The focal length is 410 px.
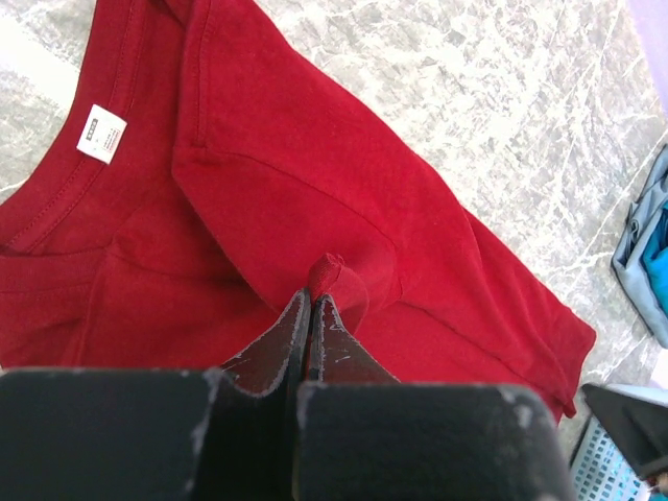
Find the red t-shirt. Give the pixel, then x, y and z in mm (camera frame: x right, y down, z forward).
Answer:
[313, 188], at (-13, -46, 291)

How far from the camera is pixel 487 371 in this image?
45.4 cm

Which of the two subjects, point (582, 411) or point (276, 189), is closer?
point (276, 189)

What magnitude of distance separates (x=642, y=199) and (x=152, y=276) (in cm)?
67.8

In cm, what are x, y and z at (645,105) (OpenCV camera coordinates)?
(44.9, -21.1, 57.9)

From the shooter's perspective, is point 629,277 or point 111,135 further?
point 629,277

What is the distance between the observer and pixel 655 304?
626 millimetres

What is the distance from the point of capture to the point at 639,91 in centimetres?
56.3

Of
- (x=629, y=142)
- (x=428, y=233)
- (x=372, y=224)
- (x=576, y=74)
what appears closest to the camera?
(x=372, y=224)

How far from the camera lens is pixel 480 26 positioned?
377 mm

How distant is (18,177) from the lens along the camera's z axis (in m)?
0.211

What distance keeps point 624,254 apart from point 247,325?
1.897 ft

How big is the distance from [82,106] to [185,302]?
4.87 inches

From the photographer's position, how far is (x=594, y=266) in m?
0.566

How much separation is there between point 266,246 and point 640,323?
71.4 centimetres

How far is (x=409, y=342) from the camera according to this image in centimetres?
38.3

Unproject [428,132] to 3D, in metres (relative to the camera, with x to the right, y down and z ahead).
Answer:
(0.085, -0.107, 0.361)

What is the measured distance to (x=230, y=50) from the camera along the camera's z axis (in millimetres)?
245
